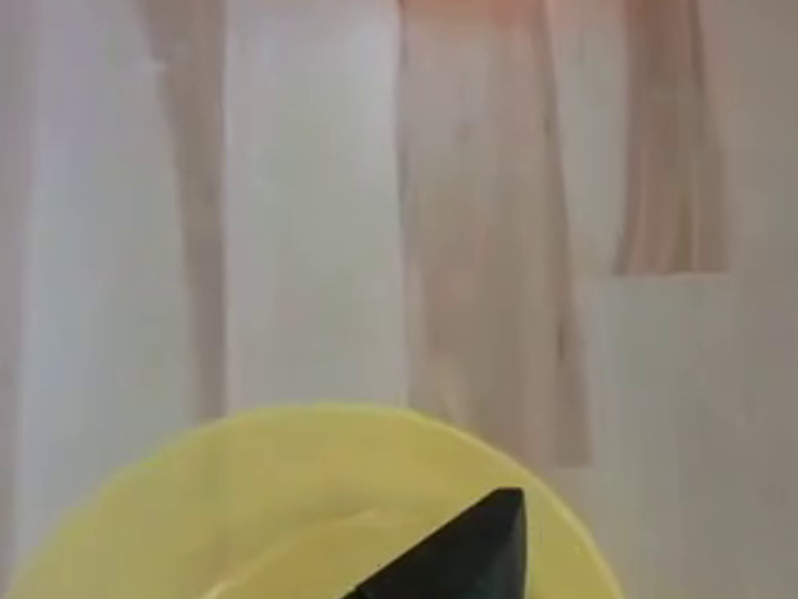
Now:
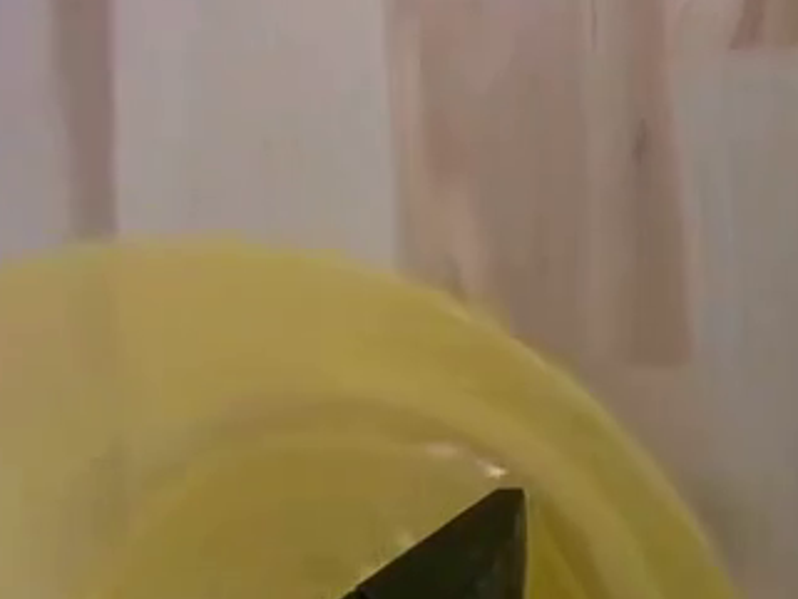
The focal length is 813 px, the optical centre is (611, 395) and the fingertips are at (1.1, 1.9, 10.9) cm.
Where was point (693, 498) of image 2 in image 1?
[606, 555]
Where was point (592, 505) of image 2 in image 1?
[540, 569]
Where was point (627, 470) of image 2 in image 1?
[564, 538]
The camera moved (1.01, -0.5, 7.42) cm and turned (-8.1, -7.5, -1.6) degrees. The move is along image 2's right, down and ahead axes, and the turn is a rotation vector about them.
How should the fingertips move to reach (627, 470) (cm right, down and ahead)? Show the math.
Match in image 1: (564, 538)
Lens distortion: small
Without the rotation = (564, 538) rotated by (8.1, 7.5, 1.6) degrees = (668, 422)
Disparity in y = 422 - 470 = -48 px
Pixels from centre = 422 - 395 = 27 px
Depth = (focal length * move down - pixels from centre * move ahead) / disparity = (813 * (-0.5) - 27 * 7.42) / (-48) = (-406.5 - 200.34) / (-48) = -606.84 / (-48) = 12.6 cm
Right of the camera = (x - centre x) * depth / focal length = (627 - 611) * 12.6 / 813 = 0.2 cm
Down from the camera = (y - centre y) * depth / focal length = (470 - 395) * 12.6 / 813 = 1.2 cm
Offset = (right, down, depth) - fingertips = (0.2, 1.2, 12.6) - (1.1, 1.9, 10.9) = (-0.9, -0.7, 1.7) cm
Would closing now pinch that exact spot? no
